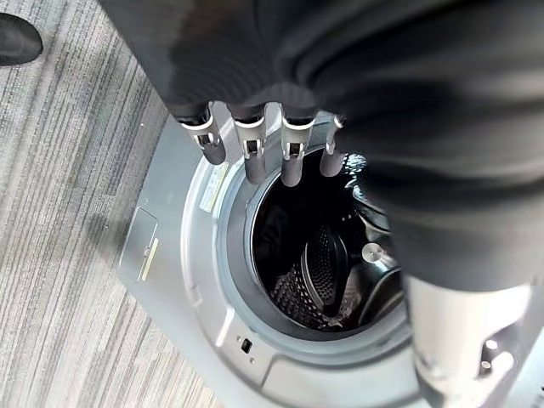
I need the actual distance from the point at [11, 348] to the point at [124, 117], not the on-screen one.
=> 0.471 meters
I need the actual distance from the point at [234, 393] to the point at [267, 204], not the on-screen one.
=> 0.277 meters
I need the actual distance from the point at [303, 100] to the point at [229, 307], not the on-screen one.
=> 0.347 meters
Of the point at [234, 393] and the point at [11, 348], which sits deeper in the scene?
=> the point at [11, 348]
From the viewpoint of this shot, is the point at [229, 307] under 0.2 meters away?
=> no
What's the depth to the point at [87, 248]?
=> 0.498 meters
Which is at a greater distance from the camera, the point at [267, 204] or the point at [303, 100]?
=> the point at [267, 204]
